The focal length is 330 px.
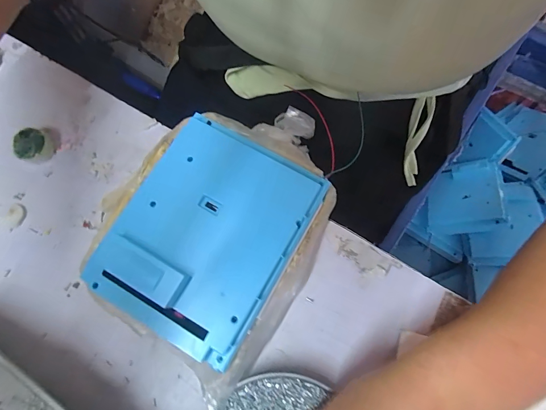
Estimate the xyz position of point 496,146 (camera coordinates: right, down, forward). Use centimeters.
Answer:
(44.1, -11.6, 64.8)

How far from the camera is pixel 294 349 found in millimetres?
271

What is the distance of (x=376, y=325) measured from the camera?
0.915 ft

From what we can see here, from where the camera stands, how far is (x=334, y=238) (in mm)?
298

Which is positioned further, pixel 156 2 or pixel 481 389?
pixel 156 2

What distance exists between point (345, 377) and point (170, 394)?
0.142m

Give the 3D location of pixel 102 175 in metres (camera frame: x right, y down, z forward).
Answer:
(-0.165, -0.028, 0.318)

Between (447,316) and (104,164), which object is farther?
(104,164)

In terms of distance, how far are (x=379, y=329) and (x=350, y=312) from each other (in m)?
0.027

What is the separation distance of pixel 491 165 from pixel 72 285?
697mm

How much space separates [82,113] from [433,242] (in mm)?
602

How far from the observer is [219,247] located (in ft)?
0.785

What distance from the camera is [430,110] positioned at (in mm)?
362

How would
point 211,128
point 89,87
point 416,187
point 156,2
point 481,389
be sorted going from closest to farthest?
1. point 481,389
2. point 211,128
3. point 89,87
4. point 416,187
5. point 156,2

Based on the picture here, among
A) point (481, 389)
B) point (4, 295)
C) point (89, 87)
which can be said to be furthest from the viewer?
point (89, 87)

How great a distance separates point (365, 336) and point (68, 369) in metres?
0.249

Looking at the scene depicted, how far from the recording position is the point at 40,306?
286mm

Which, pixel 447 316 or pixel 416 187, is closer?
pixel 447 316

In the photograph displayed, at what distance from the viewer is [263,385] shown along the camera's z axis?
9.92 inches

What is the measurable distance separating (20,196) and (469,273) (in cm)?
72.0

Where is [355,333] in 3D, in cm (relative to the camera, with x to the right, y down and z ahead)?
(7.0, 10.8, 27.8)

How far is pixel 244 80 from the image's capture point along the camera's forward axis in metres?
0.373

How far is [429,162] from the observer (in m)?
0.403
